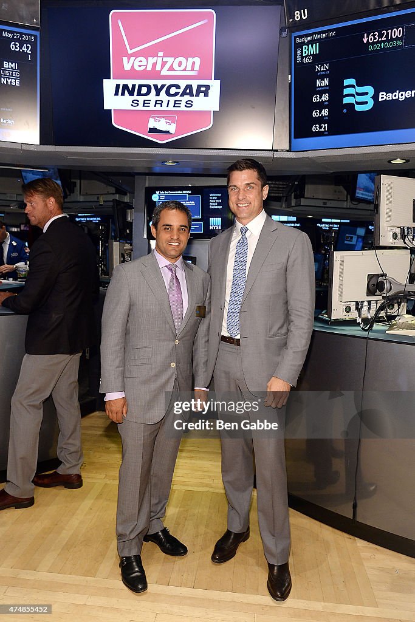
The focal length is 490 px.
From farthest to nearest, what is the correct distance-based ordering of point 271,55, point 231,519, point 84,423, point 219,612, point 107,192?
1. point 107,192
2. point 84,423
3. point 271,55
4. point 231,519
5. point 219,612

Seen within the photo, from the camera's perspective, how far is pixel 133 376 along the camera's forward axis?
2127 millimetres

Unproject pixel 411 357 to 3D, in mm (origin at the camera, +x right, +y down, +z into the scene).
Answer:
(1011, 230, 2422)

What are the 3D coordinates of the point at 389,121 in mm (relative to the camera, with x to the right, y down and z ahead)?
(1024, -1064, 2748)

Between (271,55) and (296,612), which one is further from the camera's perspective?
(271,55)

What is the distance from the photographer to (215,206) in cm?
421

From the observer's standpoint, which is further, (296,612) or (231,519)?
(231,519)

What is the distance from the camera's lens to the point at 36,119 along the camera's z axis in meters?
3.08

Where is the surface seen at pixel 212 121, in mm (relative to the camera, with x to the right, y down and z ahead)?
(34, -1167, 3016)

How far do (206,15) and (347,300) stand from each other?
188 centimetres

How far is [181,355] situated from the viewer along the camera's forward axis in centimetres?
221

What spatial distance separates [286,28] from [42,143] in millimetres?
1665

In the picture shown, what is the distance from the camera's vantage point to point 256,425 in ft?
7.22

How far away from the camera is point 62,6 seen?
299 centimetres

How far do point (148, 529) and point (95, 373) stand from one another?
7.75 feet

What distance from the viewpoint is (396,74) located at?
8.85ft

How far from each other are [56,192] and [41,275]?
520 mm

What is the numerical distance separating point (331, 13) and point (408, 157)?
0.92 m

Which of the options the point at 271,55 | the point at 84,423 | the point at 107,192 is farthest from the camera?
the point at 107,192

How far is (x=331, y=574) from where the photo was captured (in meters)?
2.31

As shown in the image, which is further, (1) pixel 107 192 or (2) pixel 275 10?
(1) pixel 107 192

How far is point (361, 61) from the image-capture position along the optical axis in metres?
2.77

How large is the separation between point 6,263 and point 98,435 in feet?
10.3
